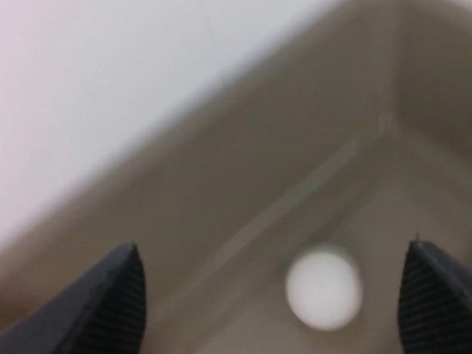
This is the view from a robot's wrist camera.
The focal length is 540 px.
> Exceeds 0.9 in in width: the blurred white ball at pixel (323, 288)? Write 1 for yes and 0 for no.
1
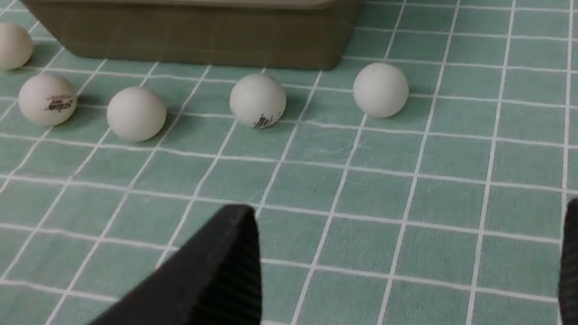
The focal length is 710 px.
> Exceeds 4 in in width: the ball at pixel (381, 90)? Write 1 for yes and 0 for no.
0
